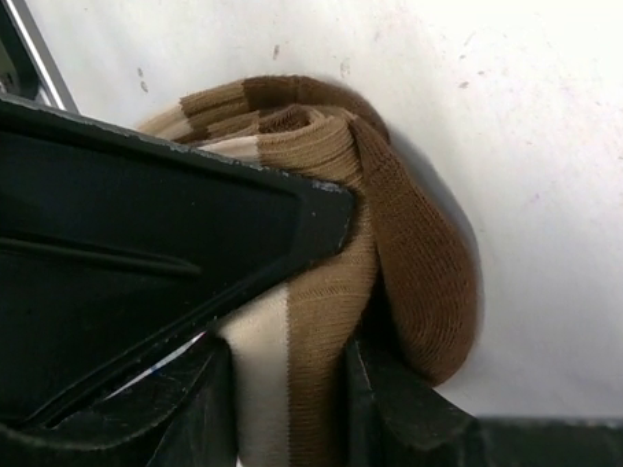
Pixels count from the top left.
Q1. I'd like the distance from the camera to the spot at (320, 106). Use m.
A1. 0.124 metres.

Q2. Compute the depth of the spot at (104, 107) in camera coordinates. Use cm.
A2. 24.1 centimetres.

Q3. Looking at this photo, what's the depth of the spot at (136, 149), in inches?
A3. 3.8 inches.

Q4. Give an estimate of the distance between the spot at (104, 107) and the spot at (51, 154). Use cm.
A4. 15.8 centimetres.

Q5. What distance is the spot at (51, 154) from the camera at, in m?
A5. 0.095 metres.

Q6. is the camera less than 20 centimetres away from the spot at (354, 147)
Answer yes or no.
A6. Yes.

